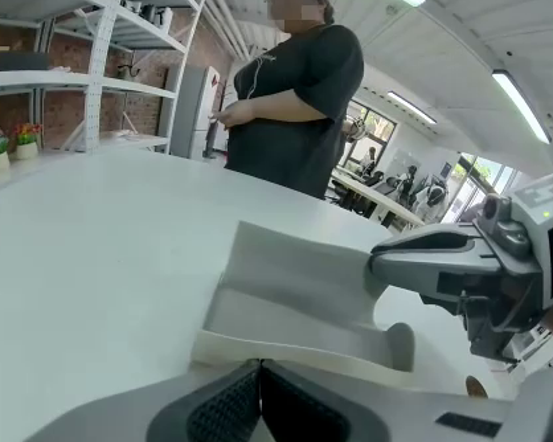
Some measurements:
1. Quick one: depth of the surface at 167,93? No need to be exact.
Approx. 145cm
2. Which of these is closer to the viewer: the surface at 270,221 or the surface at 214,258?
The surface at 214,258
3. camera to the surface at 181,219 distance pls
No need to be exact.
Approx. 24cm
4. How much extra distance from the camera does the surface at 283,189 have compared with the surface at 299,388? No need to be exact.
Approx. 46cm
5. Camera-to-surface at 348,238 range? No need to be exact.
Approx. 38cm
